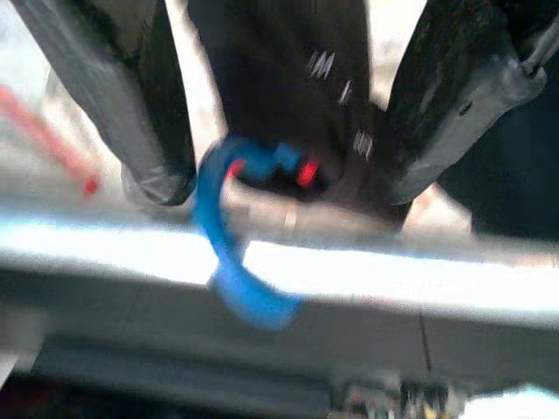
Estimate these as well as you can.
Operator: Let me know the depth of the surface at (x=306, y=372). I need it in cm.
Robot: 85.0 centimeters
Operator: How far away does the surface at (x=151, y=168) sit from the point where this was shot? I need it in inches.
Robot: 2.9 inches
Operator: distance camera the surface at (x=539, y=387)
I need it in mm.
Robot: 824 millimeters
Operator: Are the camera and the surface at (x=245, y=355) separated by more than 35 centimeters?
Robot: Yep
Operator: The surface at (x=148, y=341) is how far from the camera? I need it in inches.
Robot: 33.2 inches
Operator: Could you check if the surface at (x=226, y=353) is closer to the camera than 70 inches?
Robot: Yep
